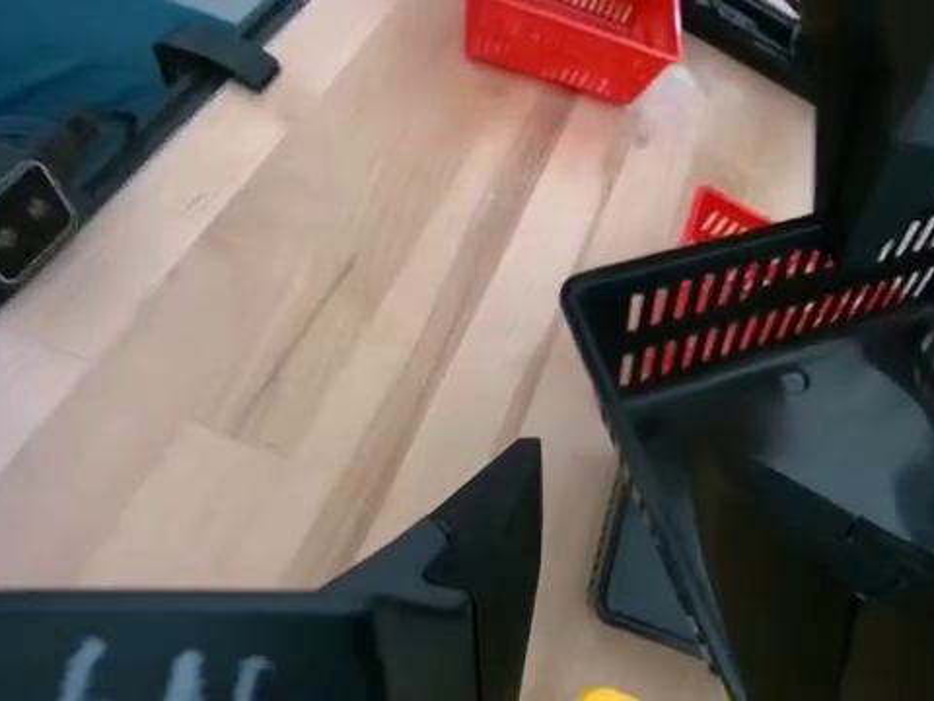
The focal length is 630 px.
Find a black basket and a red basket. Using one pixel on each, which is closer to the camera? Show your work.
Black basket: pixel (931, 396), depth ≈ 20.2 cm
Red basket: pixel (594, 45), depth ≈ 40.9 cm
Compare the depths: 20.2 < 40.9
Answer: black basket
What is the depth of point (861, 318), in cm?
20.7
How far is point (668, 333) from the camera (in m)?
0.173
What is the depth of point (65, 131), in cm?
27.6
